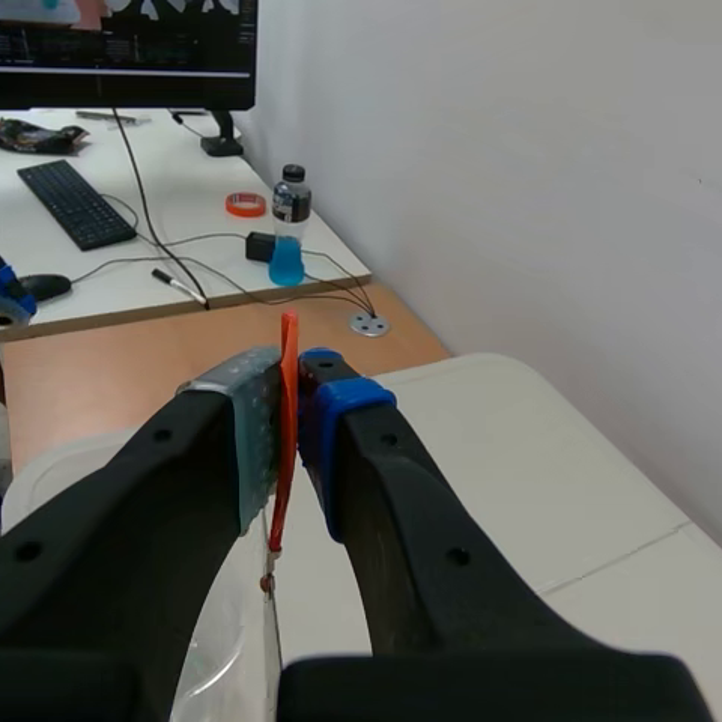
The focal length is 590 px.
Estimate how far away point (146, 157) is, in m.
1.50
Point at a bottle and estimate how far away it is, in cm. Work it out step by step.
Location: (292, 196)
Endpoints: (287, 285), (293, 166)
Apparent size = sqrt((293 - 287)^2 + (285 - 166)^2) = 119 px
Real size: about 22.5 cm
Depth = focal length * real size / apparent size = 590 * 22.5 / 119 = 111.6 cm
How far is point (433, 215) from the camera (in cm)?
100.3
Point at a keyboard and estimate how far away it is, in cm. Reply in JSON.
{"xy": [89, 218], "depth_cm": 119.1}
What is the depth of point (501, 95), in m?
0.81
